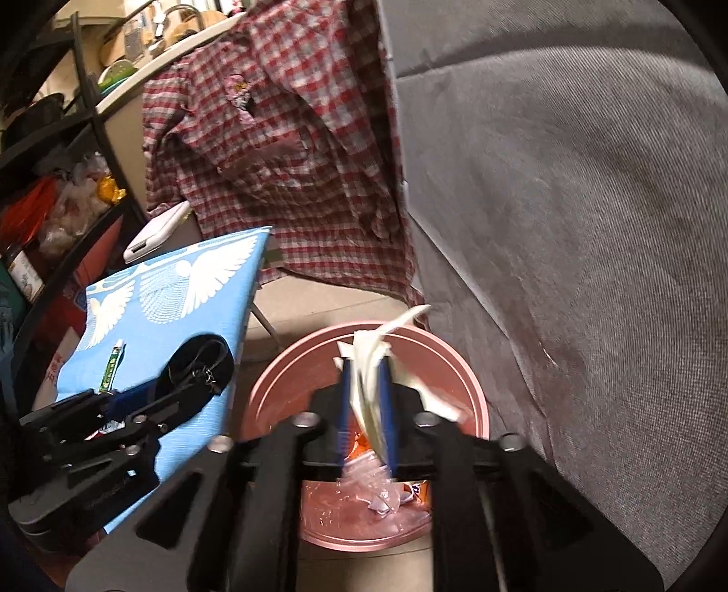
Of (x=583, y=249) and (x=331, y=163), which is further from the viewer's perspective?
(x=331, y=163)

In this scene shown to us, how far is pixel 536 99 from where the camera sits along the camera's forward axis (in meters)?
0.080

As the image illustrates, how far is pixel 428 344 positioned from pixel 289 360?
162 mm

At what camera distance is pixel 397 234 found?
522mm

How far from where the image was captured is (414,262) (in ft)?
1.639

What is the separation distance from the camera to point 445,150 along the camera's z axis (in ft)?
0.685

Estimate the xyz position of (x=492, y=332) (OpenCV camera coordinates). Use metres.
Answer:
(0.106, 0.028, 0.214)

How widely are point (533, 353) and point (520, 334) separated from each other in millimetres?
20

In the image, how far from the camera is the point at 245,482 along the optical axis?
6.2cm

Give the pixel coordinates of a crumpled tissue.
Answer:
(371, 364)

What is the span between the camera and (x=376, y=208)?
48.5 cm

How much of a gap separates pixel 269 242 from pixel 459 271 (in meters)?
0.332

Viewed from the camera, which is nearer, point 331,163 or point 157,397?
point 157,397

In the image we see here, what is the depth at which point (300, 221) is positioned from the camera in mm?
719

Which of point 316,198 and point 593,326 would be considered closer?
point 593,326

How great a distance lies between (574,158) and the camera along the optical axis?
7.3 centimetres

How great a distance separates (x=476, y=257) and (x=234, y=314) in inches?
10.67

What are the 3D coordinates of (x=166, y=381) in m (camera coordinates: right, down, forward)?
(-0.130, 0.054, 0.144)
